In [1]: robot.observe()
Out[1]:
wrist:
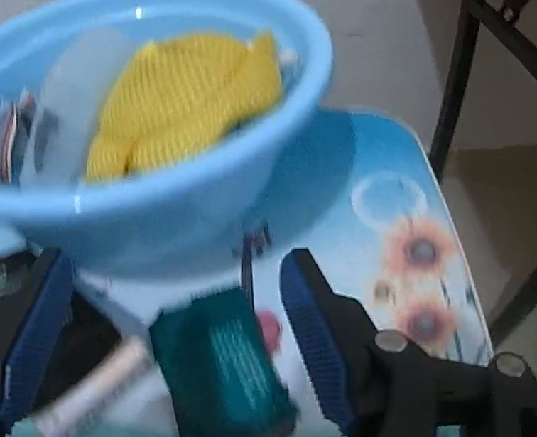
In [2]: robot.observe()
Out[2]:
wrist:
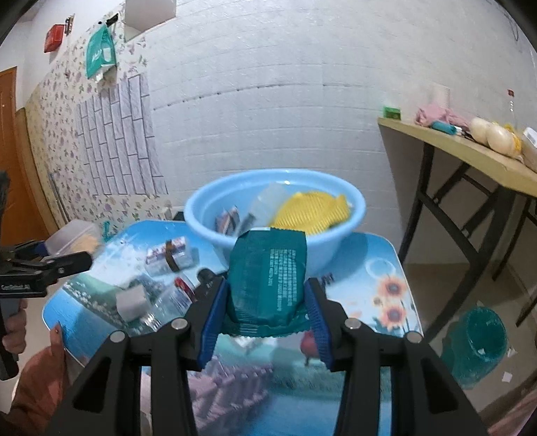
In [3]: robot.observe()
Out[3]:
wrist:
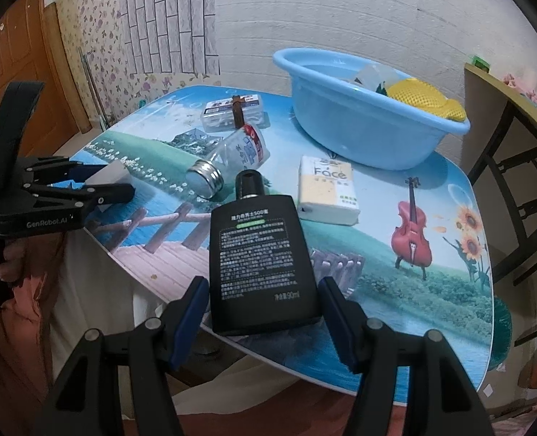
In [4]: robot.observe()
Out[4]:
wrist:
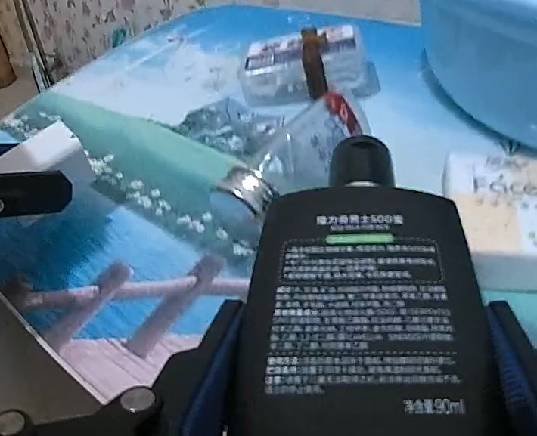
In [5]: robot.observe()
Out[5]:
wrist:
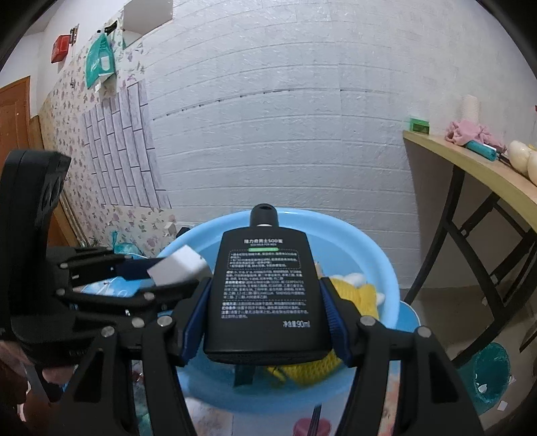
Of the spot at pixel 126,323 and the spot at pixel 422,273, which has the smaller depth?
the spot at pixel 126,323
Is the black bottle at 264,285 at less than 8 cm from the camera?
no
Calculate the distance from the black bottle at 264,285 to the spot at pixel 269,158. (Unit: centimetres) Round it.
roughly 59 cm
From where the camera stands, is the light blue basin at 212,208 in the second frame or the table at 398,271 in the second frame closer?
the table
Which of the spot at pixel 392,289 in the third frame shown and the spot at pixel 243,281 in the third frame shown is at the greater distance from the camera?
the spot at pixel 392,289 in the third frame shown
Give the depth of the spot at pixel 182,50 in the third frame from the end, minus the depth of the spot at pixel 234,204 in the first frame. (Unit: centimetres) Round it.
50 cm
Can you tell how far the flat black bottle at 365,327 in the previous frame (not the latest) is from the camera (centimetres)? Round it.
roughly 10 cm
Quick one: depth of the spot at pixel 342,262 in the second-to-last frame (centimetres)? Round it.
roughly 12 cm
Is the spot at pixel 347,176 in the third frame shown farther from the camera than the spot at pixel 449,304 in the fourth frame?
yes
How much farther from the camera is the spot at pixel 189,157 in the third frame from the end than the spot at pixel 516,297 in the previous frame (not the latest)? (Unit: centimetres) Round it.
7 cm
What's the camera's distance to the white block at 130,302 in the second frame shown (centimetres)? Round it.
roughly 21 cm
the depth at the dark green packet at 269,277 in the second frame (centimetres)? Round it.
roughly 12 cm
